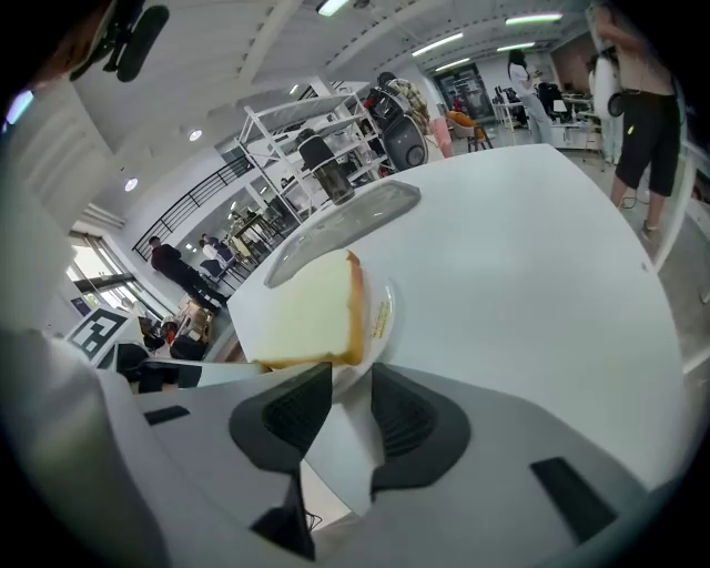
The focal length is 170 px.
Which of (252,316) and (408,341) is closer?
(408,341)

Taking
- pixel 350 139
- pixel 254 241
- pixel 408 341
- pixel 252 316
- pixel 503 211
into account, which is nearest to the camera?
pixel 408 341

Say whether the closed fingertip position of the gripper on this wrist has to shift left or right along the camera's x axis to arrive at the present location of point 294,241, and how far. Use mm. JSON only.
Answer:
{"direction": "left", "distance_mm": 171}

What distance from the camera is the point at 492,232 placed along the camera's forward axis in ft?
0.440

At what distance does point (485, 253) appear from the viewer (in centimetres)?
12.5

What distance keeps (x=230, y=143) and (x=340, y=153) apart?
5211 millimetres

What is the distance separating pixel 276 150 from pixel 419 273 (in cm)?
201.0

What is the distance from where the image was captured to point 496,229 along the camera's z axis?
0.134 meters

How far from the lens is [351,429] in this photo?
0.088m

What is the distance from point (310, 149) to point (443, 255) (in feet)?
1.619

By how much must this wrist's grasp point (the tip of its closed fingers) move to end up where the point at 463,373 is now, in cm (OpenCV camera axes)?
(7.1, 0.2, -2.6)

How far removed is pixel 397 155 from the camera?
3.776 feet

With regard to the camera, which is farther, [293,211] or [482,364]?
[293,211]

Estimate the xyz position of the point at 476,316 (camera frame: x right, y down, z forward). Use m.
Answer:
(0.083, 0.025, 0.097)

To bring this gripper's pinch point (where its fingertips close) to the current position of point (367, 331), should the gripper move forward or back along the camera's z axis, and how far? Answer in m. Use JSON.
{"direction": "forward", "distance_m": 0.022}

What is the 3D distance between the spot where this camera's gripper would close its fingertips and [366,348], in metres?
0.023

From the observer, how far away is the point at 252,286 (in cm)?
42.6

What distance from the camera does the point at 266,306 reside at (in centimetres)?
27.9

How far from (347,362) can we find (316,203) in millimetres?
1960

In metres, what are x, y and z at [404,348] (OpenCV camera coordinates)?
(0.036, 0.049, 0.111)

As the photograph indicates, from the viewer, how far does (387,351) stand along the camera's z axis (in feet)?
0.388

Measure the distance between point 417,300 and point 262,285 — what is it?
1.219ft

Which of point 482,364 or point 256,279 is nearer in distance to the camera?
point 482,364

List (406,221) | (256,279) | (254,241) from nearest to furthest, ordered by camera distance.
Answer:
(406,221) → (256,279) → (254,241)

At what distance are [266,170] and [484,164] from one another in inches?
96.47

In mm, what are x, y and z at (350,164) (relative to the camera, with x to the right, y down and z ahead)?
(-68, -2134, 2745)

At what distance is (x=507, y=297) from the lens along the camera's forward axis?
0.092m
